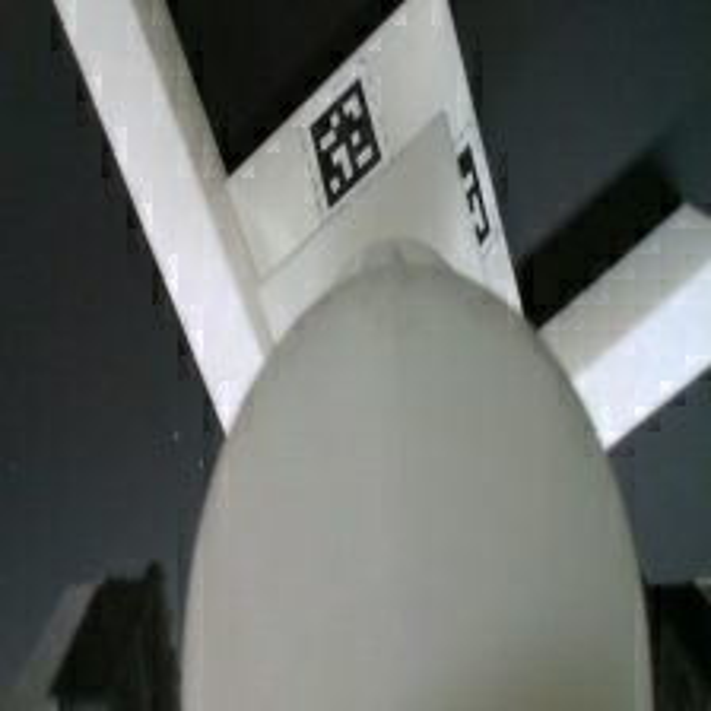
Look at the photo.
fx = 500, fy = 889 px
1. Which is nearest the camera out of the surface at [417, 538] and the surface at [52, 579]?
the surface at [417, 538]
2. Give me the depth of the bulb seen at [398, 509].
2.2 inches
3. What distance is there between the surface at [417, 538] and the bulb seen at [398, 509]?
0.1 inches
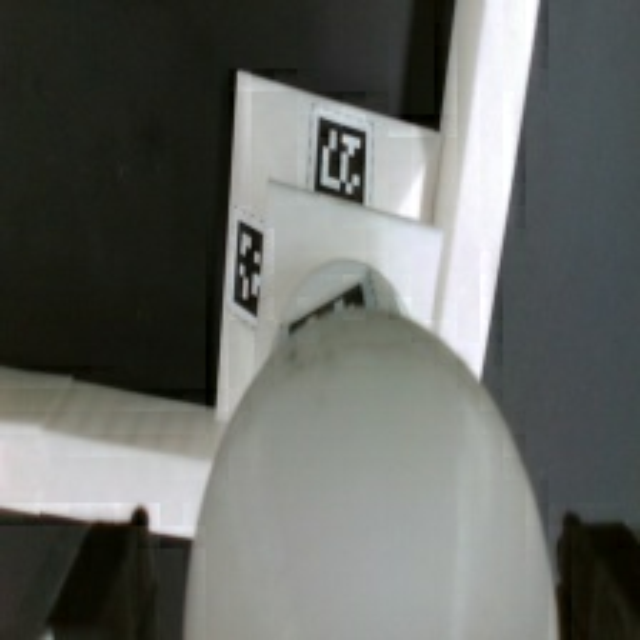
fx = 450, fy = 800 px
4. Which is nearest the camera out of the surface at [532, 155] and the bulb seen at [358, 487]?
the bulb seen at [358, 487]
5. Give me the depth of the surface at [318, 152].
7.0 inches
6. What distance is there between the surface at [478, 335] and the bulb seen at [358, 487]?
5.3 inches
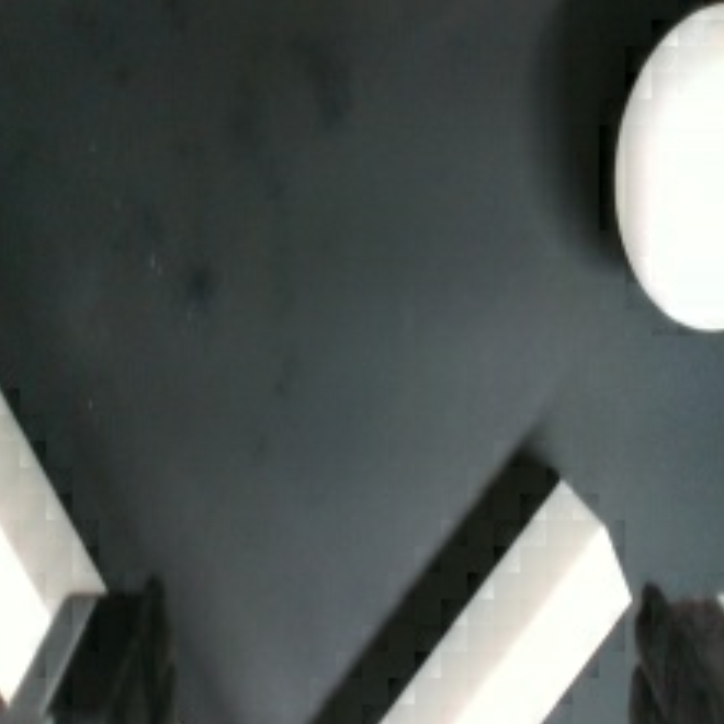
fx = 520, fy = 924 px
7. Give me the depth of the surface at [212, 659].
7.9 inches
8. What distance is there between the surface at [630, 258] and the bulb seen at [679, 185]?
1.0 inches
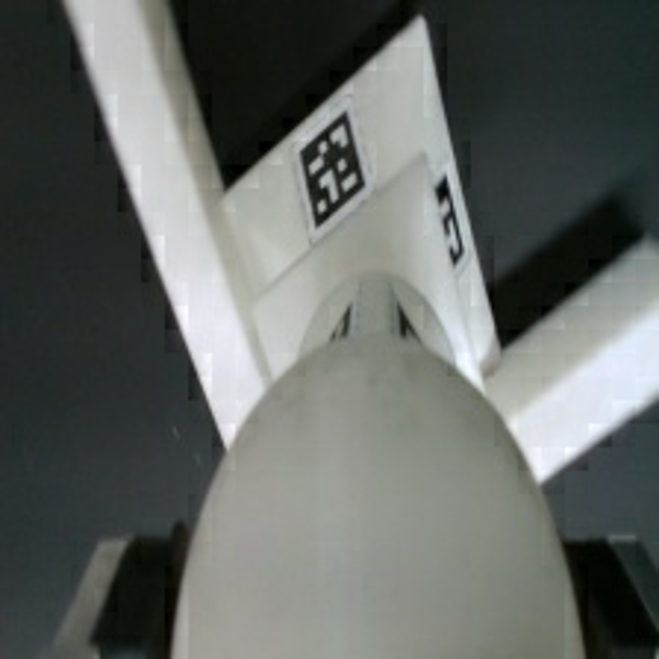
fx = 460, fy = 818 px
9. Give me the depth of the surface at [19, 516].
8.6 inches
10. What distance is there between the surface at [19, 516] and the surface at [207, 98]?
5.7 inches
